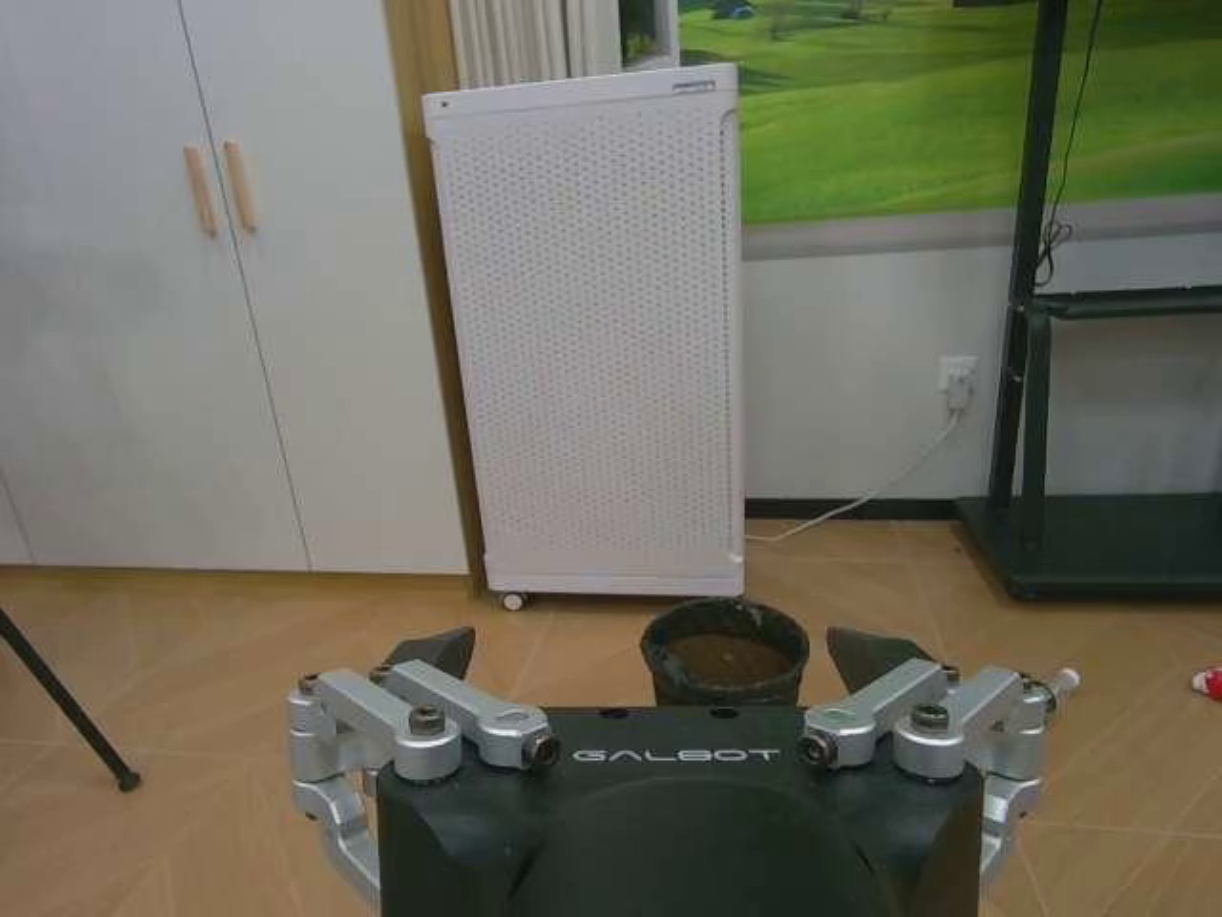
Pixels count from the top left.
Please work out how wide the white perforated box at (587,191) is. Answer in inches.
about 21.6 inches

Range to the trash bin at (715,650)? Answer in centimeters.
about 117.6 centimeters

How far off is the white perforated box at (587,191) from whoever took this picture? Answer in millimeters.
about 1338 millimeters

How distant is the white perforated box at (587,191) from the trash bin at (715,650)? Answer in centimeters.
about 82.4 centimeters

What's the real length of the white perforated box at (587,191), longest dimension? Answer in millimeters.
about 988 millimeters

